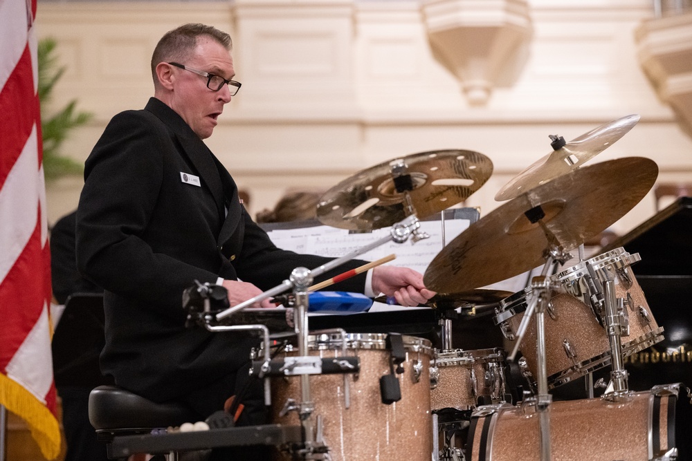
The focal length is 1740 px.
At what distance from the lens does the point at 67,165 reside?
40.6ft

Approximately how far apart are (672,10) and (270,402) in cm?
899

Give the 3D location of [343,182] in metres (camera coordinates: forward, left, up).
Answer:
(4.78, 0.01, 0.13)

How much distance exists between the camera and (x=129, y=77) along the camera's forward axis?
12.9 meters

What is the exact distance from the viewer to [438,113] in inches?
507

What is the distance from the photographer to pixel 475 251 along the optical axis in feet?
17.7

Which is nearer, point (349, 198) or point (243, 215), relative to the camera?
point (349, 198)

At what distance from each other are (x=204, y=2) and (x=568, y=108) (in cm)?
283

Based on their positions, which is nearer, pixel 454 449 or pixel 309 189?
pixel 454 449

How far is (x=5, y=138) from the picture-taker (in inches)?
290

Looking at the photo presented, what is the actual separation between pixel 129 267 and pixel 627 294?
185 cm

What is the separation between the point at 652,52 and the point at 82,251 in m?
8.54

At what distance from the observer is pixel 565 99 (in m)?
13.1

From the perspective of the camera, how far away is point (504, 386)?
243 inches

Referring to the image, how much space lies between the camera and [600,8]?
13.3 metres

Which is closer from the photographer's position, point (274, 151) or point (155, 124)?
point (155, 124)

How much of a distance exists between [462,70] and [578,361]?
750 centimetres

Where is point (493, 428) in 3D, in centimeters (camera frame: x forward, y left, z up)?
(527, -45, -60)

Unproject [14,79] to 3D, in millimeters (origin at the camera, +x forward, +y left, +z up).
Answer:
(7547, 1434, 653)

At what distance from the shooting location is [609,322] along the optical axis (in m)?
5.39

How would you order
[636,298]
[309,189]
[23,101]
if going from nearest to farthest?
[636,298]
[23,101]
[309,189]

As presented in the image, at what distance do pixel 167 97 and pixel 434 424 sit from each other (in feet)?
4.75

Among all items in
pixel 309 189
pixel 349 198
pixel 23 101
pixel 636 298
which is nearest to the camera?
pixel 349 198
